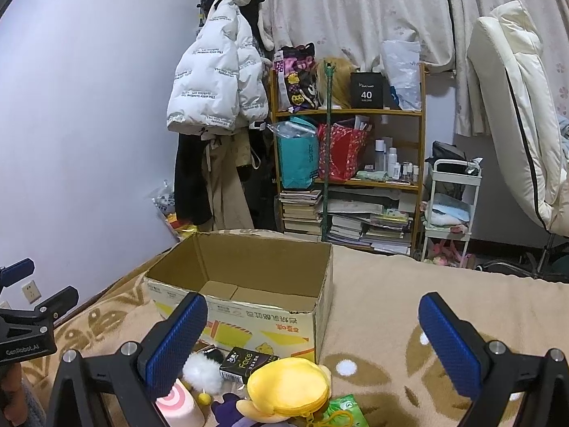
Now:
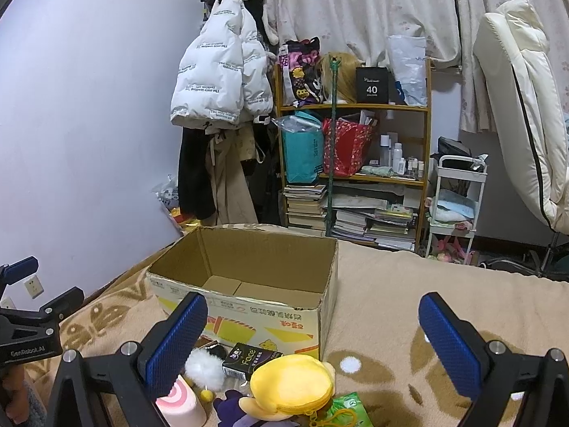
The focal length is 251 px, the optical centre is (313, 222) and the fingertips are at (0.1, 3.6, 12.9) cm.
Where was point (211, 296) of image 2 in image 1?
[208, 301]
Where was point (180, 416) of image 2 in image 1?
[178, 419]
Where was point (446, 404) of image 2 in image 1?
[442, 405]
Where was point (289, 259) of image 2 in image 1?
[284, 264]
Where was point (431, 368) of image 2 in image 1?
[427, 370]
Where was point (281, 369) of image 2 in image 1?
[278, 372]
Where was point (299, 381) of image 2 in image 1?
[295, 383]
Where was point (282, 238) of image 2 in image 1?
[277, 243]
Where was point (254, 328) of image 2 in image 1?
[251, 331]
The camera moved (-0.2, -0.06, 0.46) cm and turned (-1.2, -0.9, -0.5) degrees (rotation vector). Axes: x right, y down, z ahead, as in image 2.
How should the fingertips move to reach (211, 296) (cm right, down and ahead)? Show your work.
Match in image 1: (208, 301)
Lens distortion: too large to triangulate
Estimated depth ≈ 25.6 cm
Right of the camera ≈ -11.4 cm
Down from the camera ≈ 8.3 cm
From the fingertips = (right, down, depth) - fingertips = (-11.4, 8.3, 25.6) - (0.1, 3.6, 12.9) = (-11.5, 4.7, 12.7) cm
If I closed now, would that point be between the fingertips? no
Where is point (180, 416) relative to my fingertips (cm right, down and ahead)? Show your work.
Match in image 1: (178, 419)
Lens distortion: too large to triangulate
Estimated depth ≈ 17.3 cm
Right of the camera ≈ -13.8 cm
Down from the camera ≈ 20.1 cm
From the fingertips = (right, down, depth) - fingertips = (-13.8, 20.1, 17.3) - (0.1, 3.6, 12.9) = (-13.9, 16.5, 4.4) cm
If I closed now, would that point be between the fingertips? no
